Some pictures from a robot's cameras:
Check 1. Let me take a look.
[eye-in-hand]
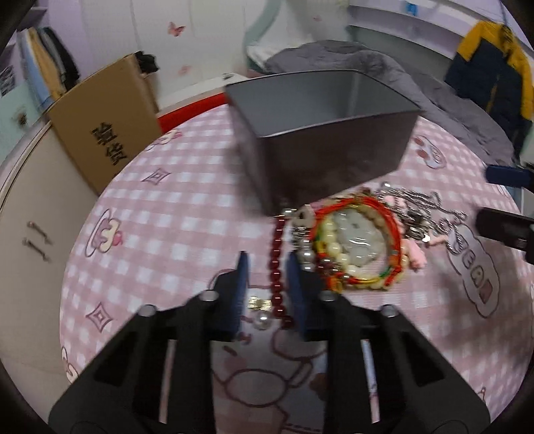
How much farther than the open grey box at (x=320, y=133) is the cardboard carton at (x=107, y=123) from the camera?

514 mm.

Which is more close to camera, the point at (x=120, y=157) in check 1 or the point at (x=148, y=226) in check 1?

The point at (x=148, y=226) in check 1.

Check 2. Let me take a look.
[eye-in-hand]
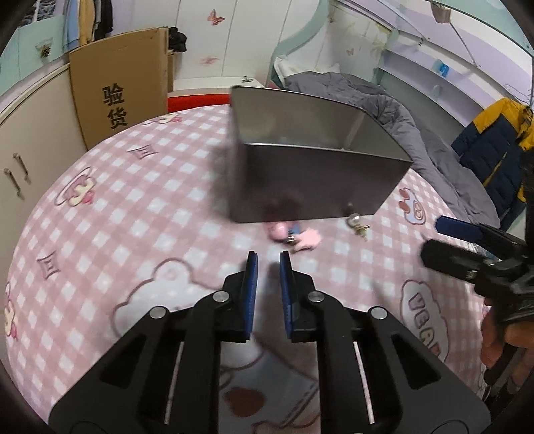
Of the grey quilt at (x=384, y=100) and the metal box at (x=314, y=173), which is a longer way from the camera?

The grey quilt.

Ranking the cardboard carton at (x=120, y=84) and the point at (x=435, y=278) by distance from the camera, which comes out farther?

The cardboard carton at (x=120, y=84).

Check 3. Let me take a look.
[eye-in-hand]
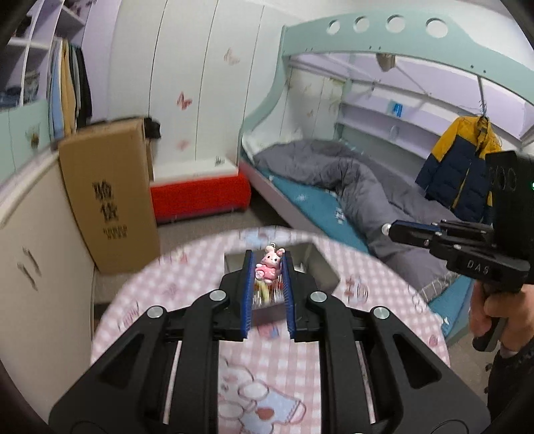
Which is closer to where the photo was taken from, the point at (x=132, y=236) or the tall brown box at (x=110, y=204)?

The tall brown box at (x=110, y=204).

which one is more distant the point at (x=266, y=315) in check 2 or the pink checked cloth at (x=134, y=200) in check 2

The pink checked cloth at (x=134, y=200) in check 2.

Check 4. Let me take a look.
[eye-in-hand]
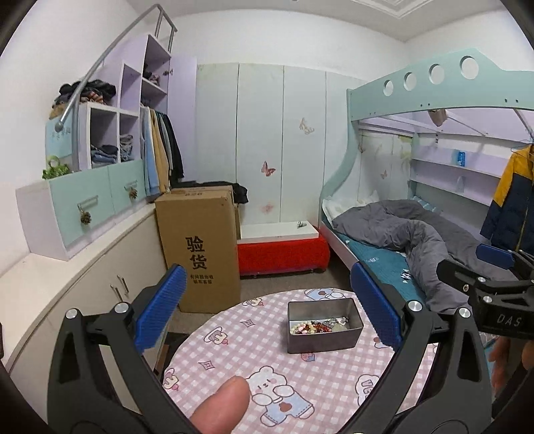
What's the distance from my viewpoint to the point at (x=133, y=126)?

994 mm.

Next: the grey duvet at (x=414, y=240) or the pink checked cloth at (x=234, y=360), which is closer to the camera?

The pink checked cloth.

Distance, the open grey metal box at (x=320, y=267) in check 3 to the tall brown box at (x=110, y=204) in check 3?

978 mm.

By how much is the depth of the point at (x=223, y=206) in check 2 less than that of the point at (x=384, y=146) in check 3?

1572 mm.

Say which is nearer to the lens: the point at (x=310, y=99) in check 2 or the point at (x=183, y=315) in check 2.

The point at (x=183, y=315) in check 2.

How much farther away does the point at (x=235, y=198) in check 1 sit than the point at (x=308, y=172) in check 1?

34 mm.

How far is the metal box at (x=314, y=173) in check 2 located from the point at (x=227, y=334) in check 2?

99 mm.

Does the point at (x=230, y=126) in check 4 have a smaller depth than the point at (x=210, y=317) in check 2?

No.

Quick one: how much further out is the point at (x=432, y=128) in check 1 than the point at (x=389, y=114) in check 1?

111 mm.

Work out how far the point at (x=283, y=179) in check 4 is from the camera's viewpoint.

1806 mm.

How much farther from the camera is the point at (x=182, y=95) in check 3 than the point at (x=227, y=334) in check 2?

1222 mm.

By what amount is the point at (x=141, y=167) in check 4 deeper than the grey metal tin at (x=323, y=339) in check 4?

743 mm.

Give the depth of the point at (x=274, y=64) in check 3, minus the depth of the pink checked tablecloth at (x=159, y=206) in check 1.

1310 mm.

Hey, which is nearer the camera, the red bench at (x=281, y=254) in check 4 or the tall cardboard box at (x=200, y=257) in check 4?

The tall cardboard box.

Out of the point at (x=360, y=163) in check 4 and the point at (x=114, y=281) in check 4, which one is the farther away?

The point at (x=360, y=163) in check 4.

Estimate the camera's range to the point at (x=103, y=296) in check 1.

110 mm.

